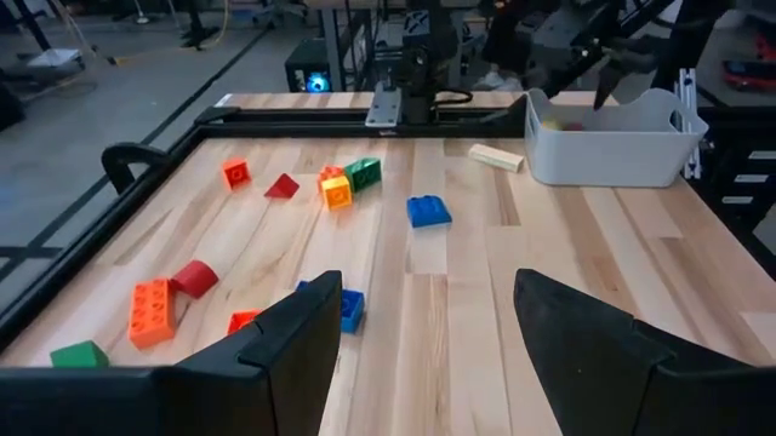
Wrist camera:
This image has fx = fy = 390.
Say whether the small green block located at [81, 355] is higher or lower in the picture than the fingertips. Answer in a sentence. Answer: In the picture, the small green block located at [81, 355] appears lower than the fingertips.
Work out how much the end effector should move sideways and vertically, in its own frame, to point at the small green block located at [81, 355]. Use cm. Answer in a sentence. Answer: The alignment correction needed for the small green block located at [81, 355] in the gripper's own frame is 27 centimeters to the left and 16 centimeters down.
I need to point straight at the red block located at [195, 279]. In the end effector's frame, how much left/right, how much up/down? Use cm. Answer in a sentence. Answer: To center the red block located at [195, 279] on the tool axis, the gripper moves 21 centimeters to the left and 13 centimeters down.
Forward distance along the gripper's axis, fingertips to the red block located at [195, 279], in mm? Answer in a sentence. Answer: In the gripper's forward direction, the gap from the tips to the red block located at [195, 279] measures 252 millimeters.
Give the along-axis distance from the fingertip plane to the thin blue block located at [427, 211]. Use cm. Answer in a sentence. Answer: Depth-wise, along the approach, the thin blue block located at [427, 211] lies in front of the fingers by 34 centimeters.
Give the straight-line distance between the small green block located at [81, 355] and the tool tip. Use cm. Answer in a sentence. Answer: The straight-line distance between the gripper tips and the small green block located at [81, 355] is 35 centimeters.
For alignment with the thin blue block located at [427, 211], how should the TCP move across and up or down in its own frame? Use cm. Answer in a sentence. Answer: The in-plane displacement from the gripper axis to the thin blue block located at [427, 211] amounts to 3 centimeters to the right and 9 centimeters down.
